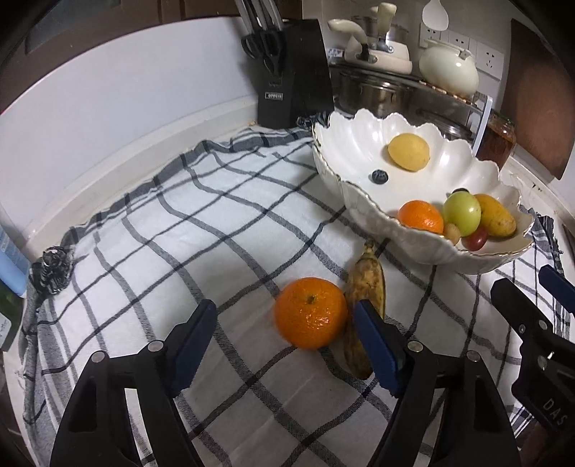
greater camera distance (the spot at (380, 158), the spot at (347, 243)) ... the spot at (380, 158)
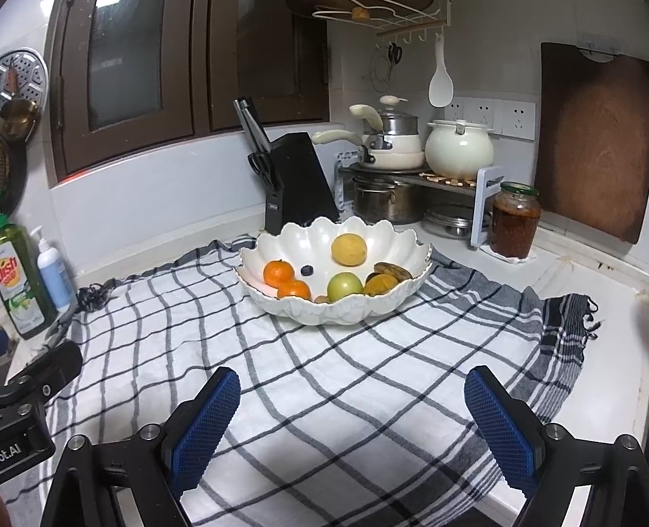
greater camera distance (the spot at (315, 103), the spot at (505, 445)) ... the spot at (315, 103)
